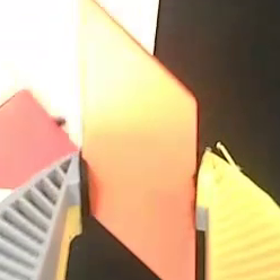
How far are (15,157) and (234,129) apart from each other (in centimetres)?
11.6

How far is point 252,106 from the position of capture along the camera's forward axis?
27.5 cm

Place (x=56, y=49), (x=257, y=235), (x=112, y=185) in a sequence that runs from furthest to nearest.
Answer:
(x=56, y=49) > (x=112, y=185) > (x=257, y=235)

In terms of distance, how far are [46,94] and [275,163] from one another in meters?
0.131

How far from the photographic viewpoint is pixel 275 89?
0.275 meters

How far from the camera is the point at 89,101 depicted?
12.7 cm

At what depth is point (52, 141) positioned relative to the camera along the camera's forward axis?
0.257m

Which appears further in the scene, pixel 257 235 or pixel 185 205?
pixel 185 205

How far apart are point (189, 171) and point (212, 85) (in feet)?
0.476

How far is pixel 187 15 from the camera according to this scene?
258mm

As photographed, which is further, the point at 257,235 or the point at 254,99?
the point at 254,99

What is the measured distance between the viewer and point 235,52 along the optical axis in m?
0.267

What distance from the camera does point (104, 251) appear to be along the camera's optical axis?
0.921 ft

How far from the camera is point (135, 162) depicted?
131mm

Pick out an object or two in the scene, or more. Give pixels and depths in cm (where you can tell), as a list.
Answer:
- orange parallelogram (131, 92)
- square wooden tray (6, 7): 24.0 cm

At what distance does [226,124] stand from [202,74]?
0.102 ft

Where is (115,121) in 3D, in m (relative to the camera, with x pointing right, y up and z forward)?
(-0.006, 0.005, 0.128)

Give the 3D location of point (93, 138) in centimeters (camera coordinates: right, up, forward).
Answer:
(-1.2, 0.0, 13.0)
